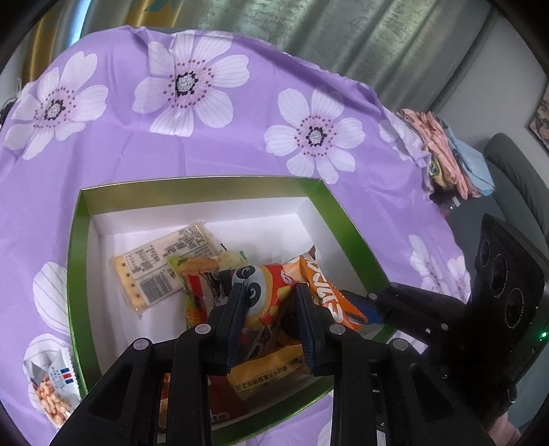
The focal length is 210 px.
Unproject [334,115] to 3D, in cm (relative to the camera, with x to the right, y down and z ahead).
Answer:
(14.2, -27.7, 41.9)

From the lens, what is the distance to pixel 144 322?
0.150m

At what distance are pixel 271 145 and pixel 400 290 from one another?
0.367 m

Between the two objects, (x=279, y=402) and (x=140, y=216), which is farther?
(x=140, y=216)

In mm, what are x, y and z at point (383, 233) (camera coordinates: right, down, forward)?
(222, -2, 383)

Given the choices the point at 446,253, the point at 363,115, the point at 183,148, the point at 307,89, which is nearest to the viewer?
the point at 183,148

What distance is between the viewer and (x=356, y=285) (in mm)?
236

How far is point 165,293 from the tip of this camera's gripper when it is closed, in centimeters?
9.8

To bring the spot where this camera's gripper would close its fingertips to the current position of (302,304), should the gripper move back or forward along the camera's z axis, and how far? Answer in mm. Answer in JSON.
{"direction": "back", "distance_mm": 32}

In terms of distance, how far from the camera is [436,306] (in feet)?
0.375

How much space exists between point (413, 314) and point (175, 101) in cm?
45.4

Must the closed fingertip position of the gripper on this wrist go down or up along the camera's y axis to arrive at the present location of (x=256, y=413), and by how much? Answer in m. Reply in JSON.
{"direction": "down", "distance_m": 0.098}

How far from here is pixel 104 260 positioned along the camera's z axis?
0.525 ft

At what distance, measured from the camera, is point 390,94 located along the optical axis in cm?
84.8

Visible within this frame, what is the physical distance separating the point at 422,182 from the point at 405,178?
0.608 ft

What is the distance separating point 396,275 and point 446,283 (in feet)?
0.974

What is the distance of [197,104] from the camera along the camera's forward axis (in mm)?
330

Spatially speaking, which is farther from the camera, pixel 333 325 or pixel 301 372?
pixel 301 372

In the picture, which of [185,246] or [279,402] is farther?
[185,246]

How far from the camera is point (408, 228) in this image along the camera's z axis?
46.9 cm

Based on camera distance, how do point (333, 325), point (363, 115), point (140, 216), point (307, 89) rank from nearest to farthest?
point (333, 325), point (140, 216), point (307, 89), point (363, 115)

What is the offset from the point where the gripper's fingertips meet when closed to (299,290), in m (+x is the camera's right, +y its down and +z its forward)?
(0.015, -0.004, -0.019)

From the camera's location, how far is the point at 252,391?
5.03 inches

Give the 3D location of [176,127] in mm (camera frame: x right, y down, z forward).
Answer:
(-186, -207, 341)

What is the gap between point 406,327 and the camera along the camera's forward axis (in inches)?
4.67

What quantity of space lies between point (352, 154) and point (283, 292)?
1.511 feet

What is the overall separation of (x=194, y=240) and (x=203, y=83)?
309mm
